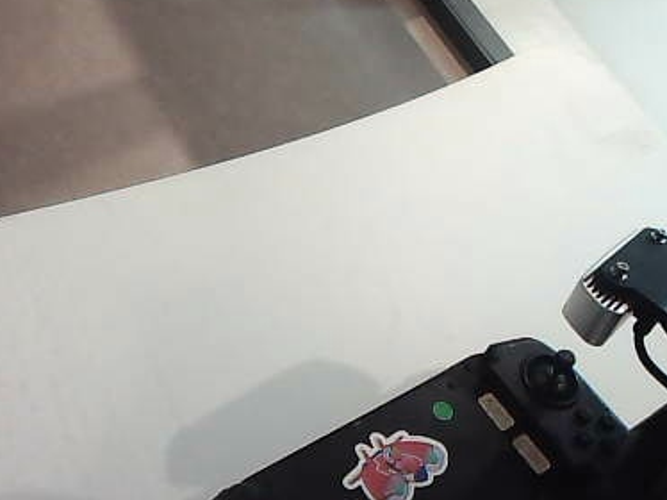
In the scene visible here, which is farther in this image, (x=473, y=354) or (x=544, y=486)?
(x=473, y=354)

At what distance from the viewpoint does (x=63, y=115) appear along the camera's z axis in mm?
1347

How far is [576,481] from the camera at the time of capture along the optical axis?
376mm

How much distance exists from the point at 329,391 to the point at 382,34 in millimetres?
1412

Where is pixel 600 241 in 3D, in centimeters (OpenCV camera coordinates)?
(17.5, -0.5, 52.1)

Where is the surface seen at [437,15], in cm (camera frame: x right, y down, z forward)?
(22.9, -51.7, 176.7)

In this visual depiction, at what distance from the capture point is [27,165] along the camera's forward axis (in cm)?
127.9

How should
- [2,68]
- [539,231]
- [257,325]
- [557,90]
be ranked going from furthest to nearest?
[2,68], [557,90], [539,231], [257,325]

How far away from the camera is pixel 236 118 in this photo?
1.454 metres

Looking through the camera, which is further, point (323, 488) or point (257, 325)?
point (257, 325)

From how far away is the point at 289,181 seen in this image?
1.539 feet

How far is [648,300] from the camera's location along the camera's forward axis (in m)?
0.326

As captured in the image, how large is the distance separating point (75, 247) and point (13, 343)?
0.057 meters

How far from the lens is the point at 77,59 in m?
1.418

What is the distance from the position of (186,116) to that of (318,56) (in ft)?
1.081

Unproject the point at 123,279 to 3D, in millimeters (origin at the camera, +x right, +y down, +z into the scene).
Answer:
(-101, 14, 403)

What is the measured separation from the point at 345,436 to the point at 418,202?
17.3 cm

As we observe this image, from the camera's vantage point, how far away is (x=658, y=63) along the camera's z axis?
1308 mm

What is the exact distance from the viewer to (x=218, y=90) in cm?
147.9

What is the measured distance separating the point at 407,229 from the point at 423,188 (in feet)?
0.121

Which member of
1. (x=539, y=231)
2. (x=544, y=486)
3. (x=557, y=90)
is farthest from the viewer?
(x=557, y=90)

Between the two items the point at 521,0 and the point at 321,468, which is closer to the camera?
the point at 321,468

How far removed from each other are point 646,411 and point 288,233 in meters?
0.230
